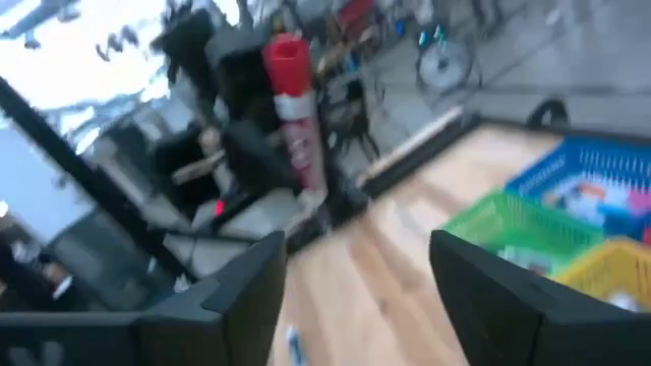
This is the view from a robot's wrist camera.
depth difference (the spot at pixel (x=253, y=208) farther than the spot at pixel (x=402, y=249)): 0.633 m.
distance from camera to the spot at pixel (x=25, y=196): 3.405 m.
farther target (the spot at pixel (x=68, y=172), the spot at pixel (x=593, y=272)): The spot at pixel (x=68, y=172).
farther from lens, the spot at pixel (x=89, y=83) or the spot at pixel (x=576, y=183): The spot at pixel (x=89, y=83).
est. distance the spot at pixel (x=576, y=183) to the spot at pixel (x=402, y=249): 0.255 m.
